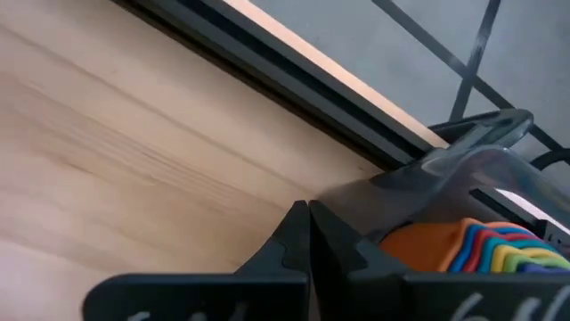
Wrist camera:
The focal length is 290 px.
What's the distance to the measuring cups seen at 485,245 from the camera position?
about 0.130 metres
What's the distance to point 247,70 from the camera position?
about 0.142 metres
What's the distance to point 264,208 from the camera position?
about 0.145 metres
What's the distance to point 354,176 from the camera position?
about 0.165 metres
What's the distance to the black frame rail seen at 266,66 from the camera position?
about 0.139 metres
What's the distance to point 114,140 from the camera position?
about 0.124 metres
